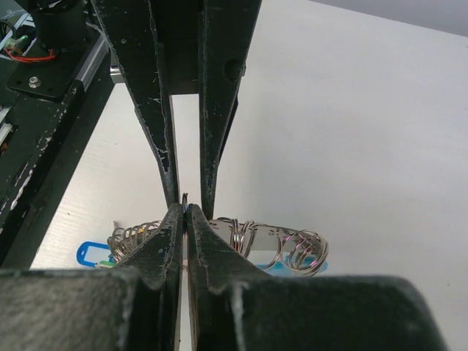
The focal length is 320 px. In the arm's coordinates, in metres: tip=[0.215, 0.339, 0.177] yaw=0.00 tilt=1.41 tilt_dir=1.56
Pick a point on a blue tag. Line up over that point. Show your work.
Blue tag: pixel (93, 253)
Spot straight below the gripper: (173, 282)
Gap right in the image ≈ -0.077 m
Gap up in the image ≈ 0.025 m
Image right, in the arm's axes = (cos(yaw), sin(yaw)) = (cos(0.00), sin(0.00)) = (1.000, 0.000)
Image up, in the arm's axes = (-sin(yaw), cos(yaw)) = (0.000, 1.000)
Move = gap right · image right + gap up · image up = -0.077 · (1.000, 0.000) + 0.025 · (0.000, 1.000) = (-0.077, 0.025) m
New position = tip + move = (0.215, 0.339) + (-0.077, 0.025) = (0.138, 0.364) m
Length of the move = √((-0.077)² + 0.025²) = 0.081 m
Lined up before the move (within 0.02 m)? 0.081 ≥ 0.02, so no
